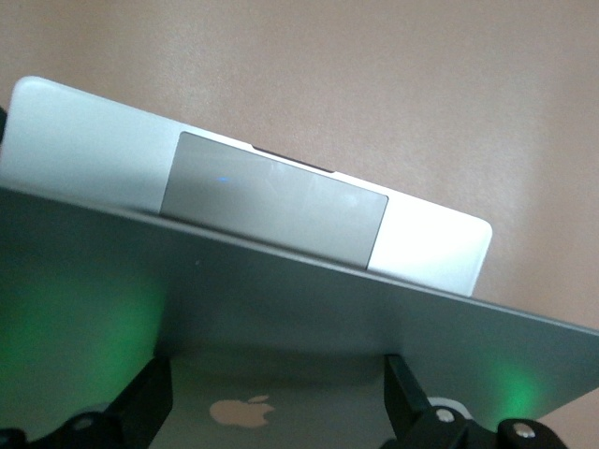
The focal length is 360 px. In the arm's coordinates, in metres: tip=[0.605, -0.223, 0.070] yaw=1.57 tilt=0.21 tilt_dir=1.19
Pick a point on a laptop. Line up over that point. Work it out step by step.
Laptop: pixel (73, 142)
Going straight down, the gripper lands at: (279, 365)
Offset right in the image ≈ -0.101 m
Offset up in the image ≈ 0.105 m
Image right, in the arm's axes = (cos(yaw), sin(yaw)) = (cos(1.57), sin(1.57)) = (0.001, 1.000)
Image up, in the arm's axes = (-sin(yaw), cos(yaw)) = (-1.000, 0.001)
Move = offset right * image right + offset up * image up = -0.101 * (0.001, 1.000) + 0.105 * (-1.000, 0.001) = (-0.105, -0.101) m
Goal = tip + move = (0.605, -0.223) + (-0.105, -0.101) = (0.500, -0.324) m
Distance to move = sqrt((-0.105)^2 + (-0.101)^2) = 0.146 m
Lined up before moving (within 0.02 m)? 0.146 >= 0.02, so no
